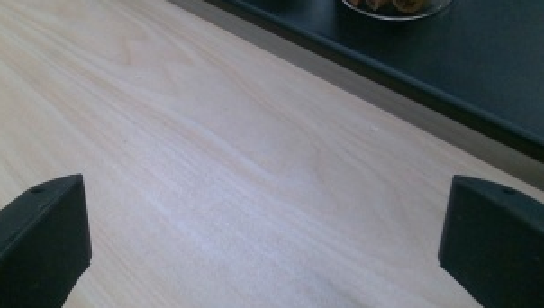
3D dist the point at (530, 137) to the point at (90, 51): 229 mm
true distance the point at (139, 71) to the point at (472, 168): 174 mm
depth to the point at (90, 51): 230 mm
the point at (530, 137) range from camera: 165 mm
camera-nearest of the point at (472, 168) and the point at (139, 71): the point at (472, 168)
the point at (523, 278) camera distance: 77 mm
